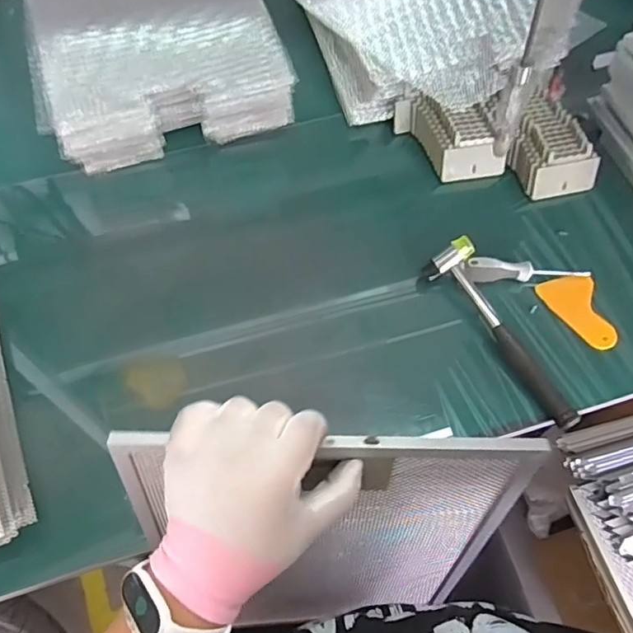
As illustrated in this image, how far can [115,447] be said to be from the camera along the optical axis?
12.73 inches

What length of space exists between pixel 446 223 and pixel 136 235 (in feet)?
1.702

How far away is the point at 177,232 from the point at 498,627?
2.541 feet

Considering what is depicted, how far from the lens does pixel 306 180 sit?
2.867ft

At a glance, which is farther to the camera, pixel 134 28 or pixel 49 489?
pixel 49 489

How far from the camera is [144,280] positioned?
0.935 meters

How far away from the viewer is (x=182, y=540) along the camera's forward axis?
0.298 m

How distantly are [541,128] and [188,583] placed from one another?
68.8 cm

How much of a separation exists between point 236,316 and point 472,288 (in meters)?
0.523

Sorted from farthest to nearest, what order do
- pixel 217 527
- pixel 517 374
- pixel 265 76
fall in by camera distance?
pixel 265 76
pixel 517 374
pixel 217 527

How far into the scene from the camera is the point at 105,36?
2.249ft

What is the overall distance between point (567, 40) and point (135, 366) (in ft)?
2.827

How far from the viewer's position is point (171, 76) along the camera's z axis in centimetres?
67.3

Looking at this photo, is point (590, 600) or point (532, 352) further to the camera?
point (532, 352)

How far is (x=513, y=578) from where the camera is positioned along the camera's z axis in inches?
26.23

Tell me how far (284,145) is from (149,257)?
0.288m

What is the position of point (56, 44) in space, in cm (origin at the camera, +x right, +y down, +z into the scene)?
(-30.4, -30.8, 66.9)

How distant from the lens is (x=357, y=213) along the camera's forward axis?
0.898m

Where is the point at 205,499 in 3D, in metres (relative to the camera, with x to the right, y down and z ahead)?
(-0.065, 0.107, 0.293)

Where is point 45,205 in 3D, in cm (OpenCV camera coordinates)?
(-50.1, -19.6, 101.0)

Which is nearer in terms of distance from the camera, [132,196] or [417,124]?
[417,124]

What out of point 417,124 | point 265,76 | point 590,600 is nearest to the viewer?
point 265,76

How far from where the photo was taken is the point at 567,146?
0.720 m
